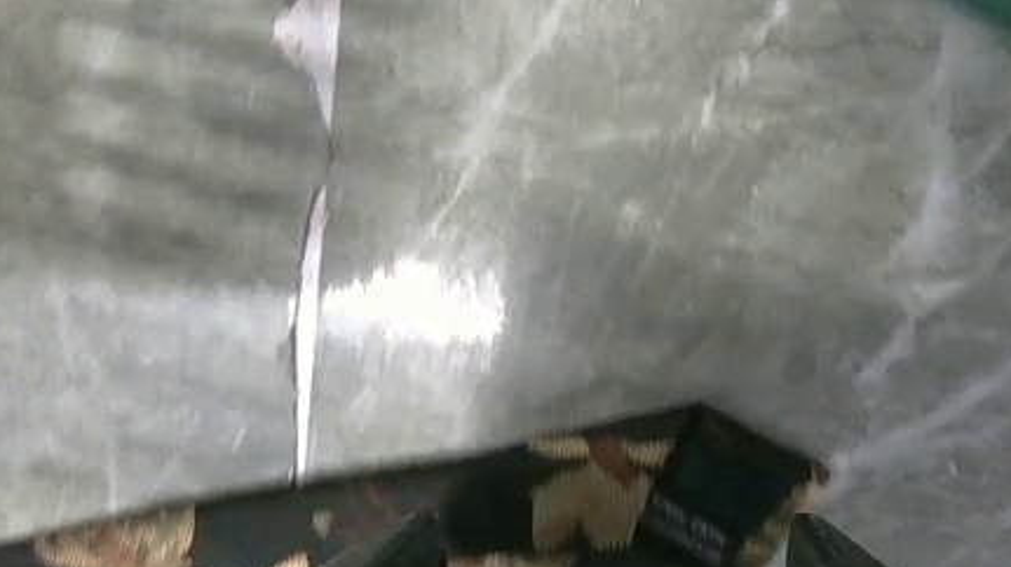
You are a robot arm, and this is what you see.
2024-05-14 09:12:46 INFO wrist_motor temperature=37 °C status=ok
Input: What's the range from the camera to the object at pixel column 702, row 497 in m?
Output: 0.152
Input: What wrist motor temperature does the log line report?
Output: The log line reports a wrist motor temperature of 37 °C.
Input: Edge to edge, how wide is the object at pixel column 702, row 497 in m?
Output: 0.020
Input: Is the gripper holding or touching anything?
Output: It's not clear from this view.
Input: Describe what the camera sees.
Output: A shiny, scuffed grey surface fills most of the view, with a bright glare near the middle and a thin, pale, uneven strip running down the left side. Along the bottom is a dark item with a tan and reddish-brown pattern. The picture is somewhat blurry, and a bit of green shows in the top right corner.
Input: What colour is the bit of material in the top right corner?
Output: Green.
